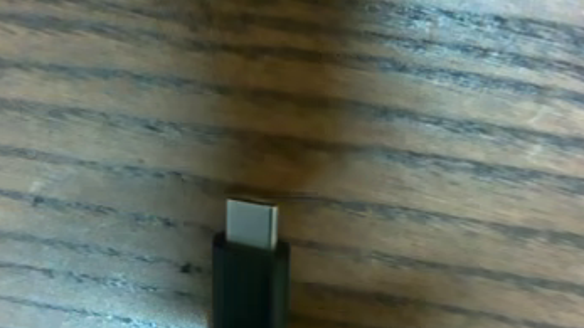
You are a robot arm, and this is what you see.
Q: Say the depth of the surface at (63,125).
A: The surface at (63,125) is at a depth of 8.3cm.
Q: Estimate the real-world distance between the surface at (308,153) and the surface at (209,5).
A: The Euclidean distance from the surface at (308,153) to the surface at (209,5) measures 2.6cm.
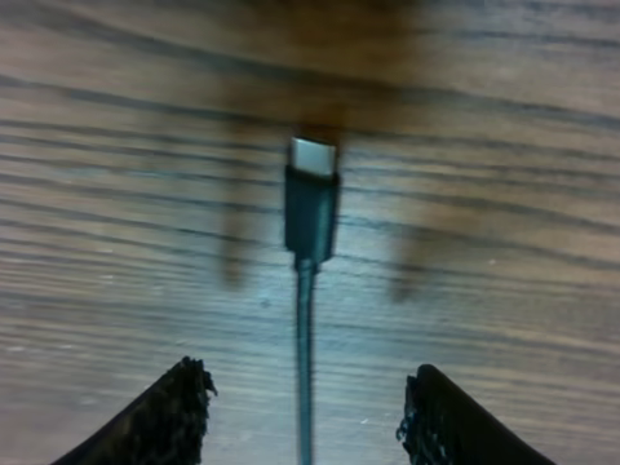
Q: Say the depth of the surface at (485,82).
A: The surface at (485,82) is at a depth of 7.7cm.
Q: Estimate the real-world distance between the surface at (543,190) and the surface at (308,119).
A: The Euclidean distance from the surface at (543,190) to the surface at (308,119) measures 5.2cm.
